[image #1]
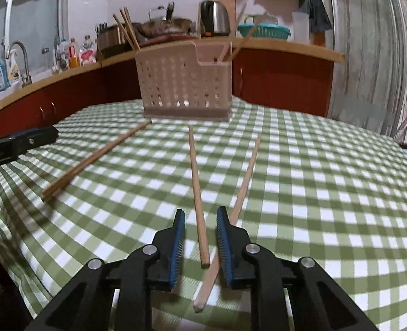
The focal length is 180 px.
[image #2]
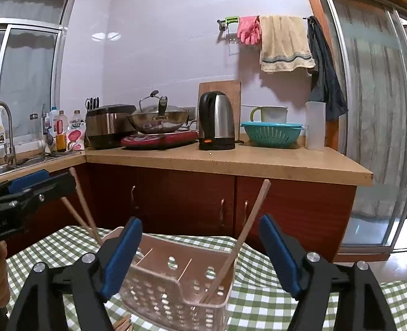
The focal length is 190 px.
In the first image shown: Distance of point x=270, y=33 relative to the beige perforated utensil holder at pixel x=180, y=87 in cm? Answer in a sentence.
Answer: The vector from the beige perforated utensil holder at pixel x=180, y=87 to point x=270, y=33 has a length of 73.1 centimetres.
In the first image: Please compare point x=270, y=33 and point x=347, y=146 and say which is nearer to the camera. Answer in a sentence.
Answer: Of the two, point x=270, y=33 and point x=347, y=146, the one nearest the camera is point x=347, y=146.
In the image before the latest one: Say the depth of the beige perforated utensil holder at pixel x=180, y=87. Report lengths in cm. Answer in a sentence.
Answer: The range from the camera to the beige perforated utensil holder at pixel x=180, y=87 is 30.6 centimetres.
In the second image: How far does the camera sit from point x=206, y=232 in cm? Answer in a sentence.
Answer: Seen from the camera, point x=206, y=232 lies at a depth of 63.0 centimetres.
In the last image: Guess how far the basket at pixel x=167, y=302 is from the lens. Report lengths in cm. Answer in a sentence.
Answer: The distance from the camera to the basket at pixel x=167, y=302 is 19.0 centimetres.
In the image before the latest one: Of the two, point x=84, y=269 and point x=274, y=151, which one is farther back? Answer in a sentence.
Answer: Between point x=84, y=269 and point x=274, y=151, the more distant from the lens is point x=274, y=151.
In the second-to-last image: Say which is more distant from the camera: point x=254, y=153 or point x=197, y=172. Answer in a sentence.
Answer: Between point x=254, y=153 and point x=197, y=172, the greater distance from the camera belongs to point x=254, y=153.
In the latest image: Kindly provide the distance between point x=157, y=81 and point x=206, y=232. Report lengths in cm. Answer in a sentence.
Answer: Measured point to point, point x=157, y=81 and point x=206, y=232 are 105.9 centimetres apart.
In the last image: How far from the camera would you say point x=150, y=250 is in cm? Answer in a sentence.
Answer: From where the picture was taken, point x=150, y=250 is about 25.4 centimetres away.
